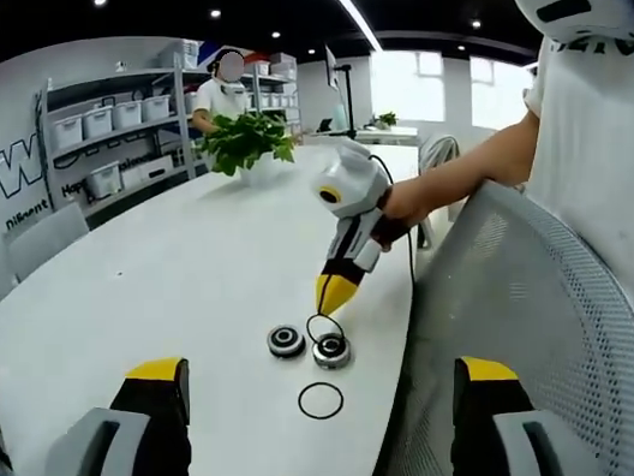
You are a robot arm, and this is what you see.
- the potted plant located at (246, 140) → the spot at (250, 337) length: 75 centimetres
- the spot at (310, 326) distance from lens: 31 centimetres
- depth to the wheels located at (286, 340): 27 centimetres
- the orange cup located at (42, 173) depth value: not in frame
